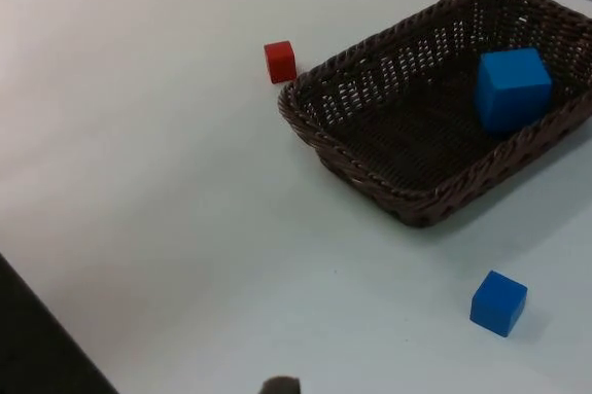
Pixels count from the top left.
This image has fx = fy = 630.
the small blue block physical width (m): 0.034
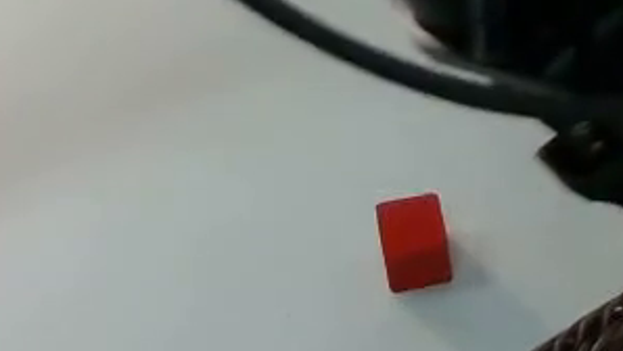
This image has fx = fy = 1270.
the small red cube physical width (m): 0.029
